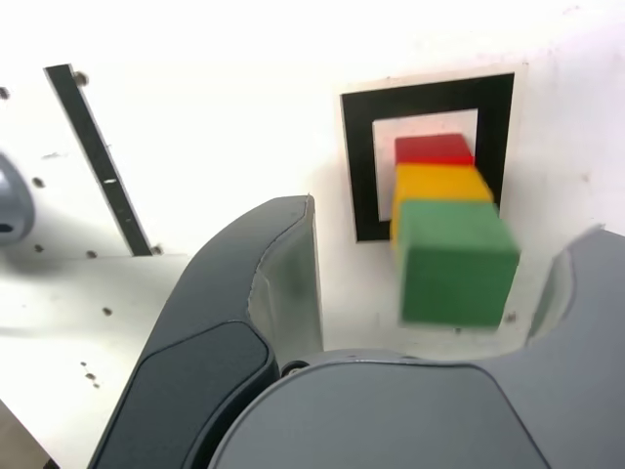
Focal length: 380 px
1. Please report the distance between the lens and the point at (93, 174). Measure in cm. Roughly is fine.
I'd estimate 28 cm.
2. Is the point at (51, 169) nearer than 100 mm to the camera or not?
no
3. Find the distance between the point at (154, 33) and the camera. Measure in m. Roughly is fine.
That's 0.23 m.
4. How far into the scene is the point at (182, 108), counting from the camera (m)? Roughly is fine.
I'd say 0.25 m.
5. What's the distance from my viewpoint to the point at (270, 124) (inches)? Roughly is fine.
Close to 10 in.
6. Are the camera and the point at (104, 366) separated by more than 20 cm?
yes
